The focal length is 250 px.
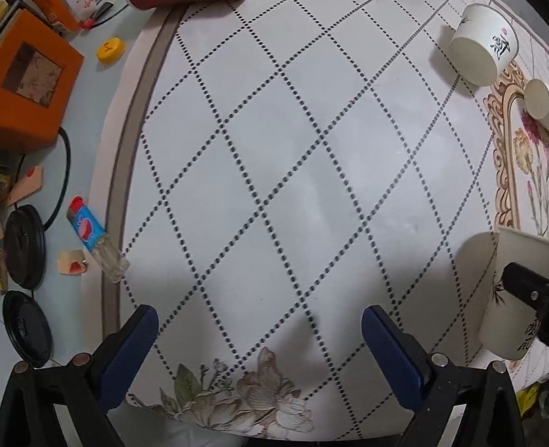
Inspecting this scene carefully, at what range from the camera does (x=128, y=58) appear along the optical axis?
0.552 ft

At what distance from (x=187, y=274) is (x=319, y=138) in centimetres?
12.8

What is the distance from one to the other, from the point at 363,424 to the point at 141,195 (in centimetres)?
25.6

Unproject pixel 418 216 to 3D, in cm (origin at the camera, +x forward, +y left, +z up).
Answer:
(15.6, -10.2, 0.6)

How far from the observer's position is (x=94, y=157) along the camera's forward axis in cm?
16.9

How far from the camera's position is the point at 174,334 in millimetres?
156

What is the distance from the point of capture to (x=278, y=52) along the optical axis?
0.538ft

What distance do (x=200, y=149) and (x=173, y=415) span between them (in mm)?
218

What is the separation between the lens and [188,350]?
15.5cm

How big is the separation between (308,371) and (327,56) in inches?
9.33

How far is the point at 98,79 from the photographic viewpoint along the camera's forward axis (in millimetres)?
174

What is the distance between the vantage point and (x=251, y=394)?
0.501ft

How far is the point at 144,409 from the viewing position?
15.4 cm

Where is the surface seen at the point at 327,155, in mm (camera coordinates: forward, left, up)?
(159, -35, 45)

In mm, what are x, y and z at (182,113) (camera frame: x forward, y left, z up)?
(163, 67, 83)

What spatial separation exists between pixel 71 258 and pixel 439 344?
1.041 feet

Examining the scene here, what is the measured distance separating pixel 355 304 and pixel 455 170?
13.2 centimetres

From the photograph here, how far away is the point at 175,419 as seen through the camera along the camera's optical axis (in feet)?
0.497
